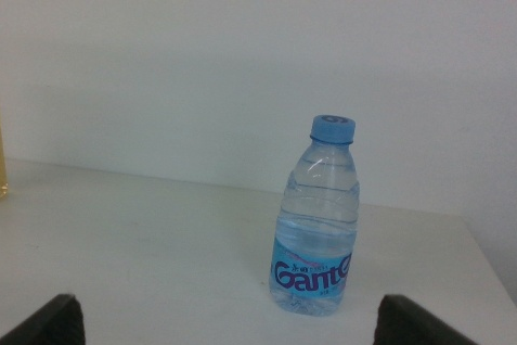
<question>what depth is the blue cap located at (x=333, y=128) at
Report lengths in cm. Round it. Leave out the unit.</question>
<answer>35</answer>
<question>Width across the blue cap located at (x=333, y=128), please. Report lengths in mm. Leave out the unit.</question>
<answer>29</answer>
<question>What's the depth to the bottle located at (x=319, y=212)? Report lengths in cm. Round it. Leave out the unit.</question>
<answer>38</answer>
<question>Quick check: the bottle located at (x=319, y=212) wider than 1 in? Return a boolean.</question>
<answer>true</answer>
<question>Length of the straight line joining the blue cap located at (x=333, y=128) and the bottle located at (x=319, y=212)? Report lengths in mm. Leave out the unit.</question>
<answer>65</answer>
